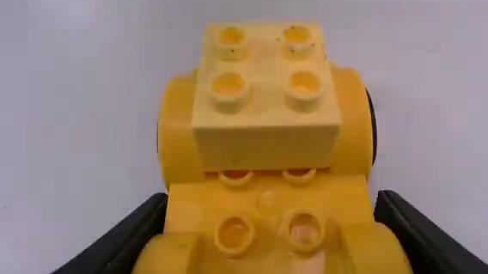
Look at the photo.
Planning a pinch grasp on the paler yellow four-stud block: how wide is it in centimeters? 3.3
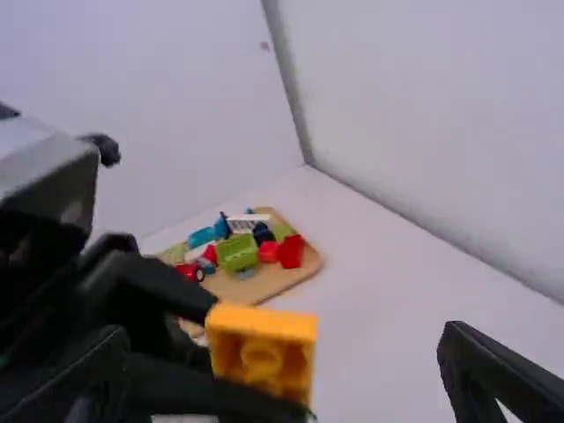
Planning a pinch grasp on the block: how wide is it in centimeters? 3.3
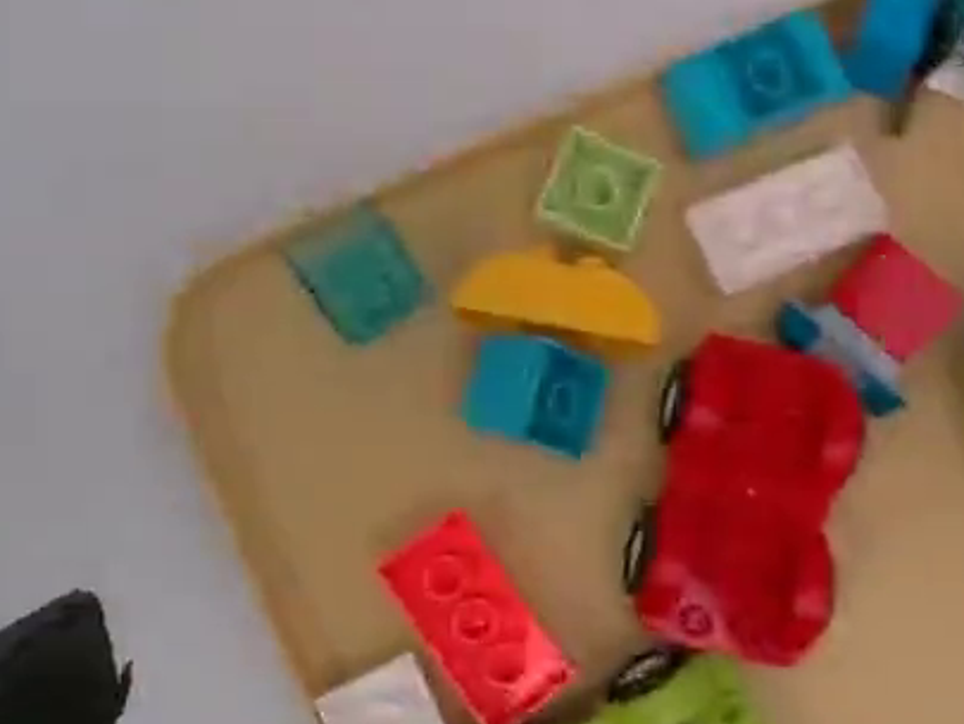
Planning a pinch grasp on the yellow block: how wide is it in centimeters? 2.3
